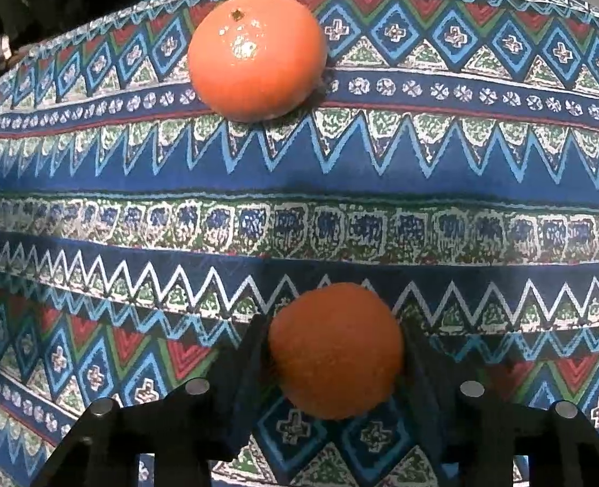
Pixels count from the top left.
From the camera, how far is pixel x=511, y=100?

13.9 centimetres

Which is nearer in depth, pixel x=385, y=24 or pixel x=279, y=316?

Pixel x=279, y=316

How far is pixel x=302, y=322 from me, looking through this camera?

9.9 centimetres

In terms of distance from the camera, does pixel x=411, y=7 exceed pixel x=488, y=234?

Yes

Range to pixel x=300, y=153?

15.7 centimetres

distance from pixel x=385, y=24 to pixel x=411, y=7?

2.3 centimetres

distance from pixel x=511, y=100 to pixel x=279, y=316?

16.0 centimetres

